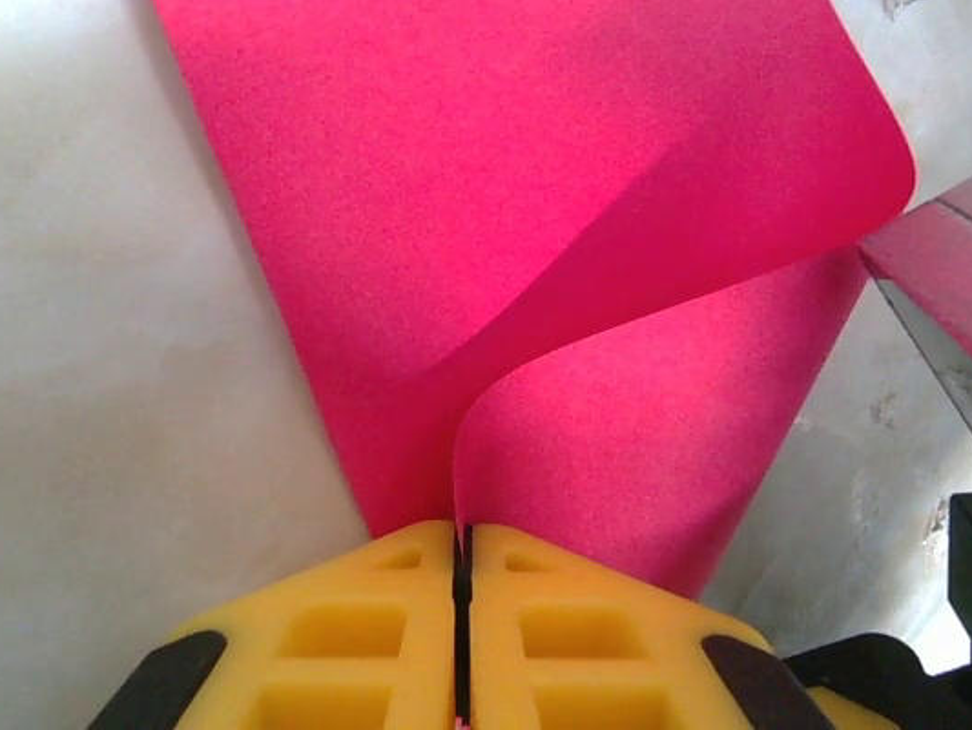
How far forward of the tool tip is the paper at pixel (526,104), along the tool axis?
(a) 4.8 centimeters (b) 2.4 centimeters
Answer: b
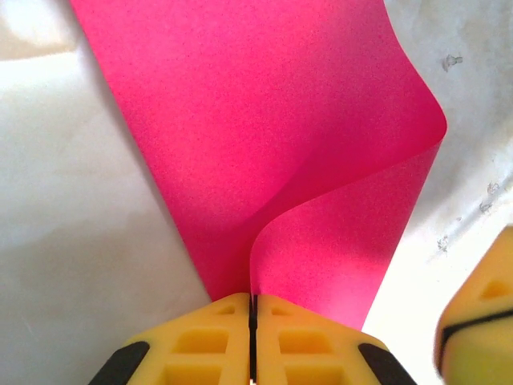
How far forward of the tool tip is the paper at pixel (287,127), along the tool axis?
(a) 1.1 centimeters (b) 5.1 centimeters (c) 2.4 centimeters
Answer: c
